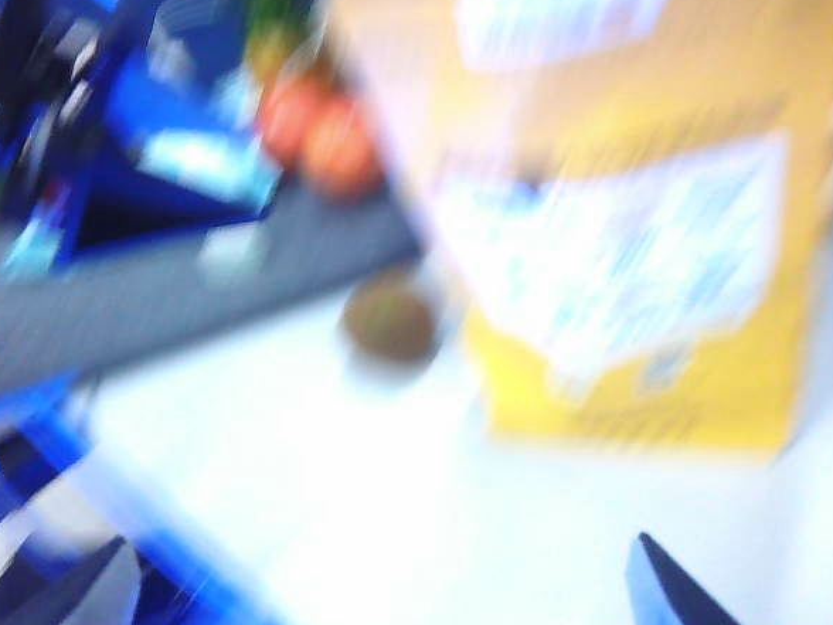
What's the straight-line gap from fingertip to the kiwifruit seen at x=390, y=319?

The gap is 320 millimeters.

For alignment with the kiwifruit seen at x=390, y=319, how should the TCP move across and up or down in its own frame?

It's 31 millimeters left and 149 millimeters down in the gripper's frame.

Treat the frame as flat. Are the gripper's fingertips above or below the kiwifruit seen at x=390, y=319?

The gripper's fingertips appear below the kiwifruit seen at x=390, y=319 in the frame.

